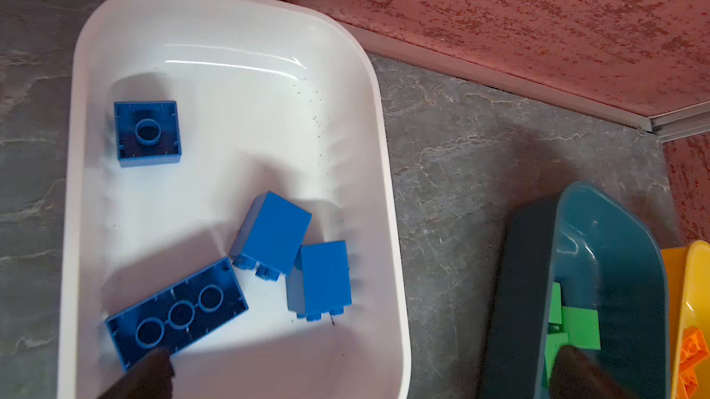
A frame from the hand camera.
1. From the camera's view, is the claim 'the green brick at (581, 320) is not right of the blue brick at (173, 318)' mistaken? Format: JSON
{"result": "yes"}
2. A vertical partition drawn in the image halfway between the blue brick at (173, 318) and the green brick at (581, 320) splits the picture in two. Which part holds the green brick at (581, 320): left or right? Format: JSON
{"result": "right"}
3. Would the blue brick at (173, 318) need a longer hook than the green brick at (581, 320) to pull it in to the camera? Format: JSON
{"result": "no"}
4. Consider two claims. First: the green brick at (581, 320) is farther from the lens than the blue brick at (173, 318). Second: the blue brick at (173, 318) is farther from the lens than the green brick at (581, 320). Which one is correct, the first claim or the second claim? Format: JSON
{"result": "the first claim"}
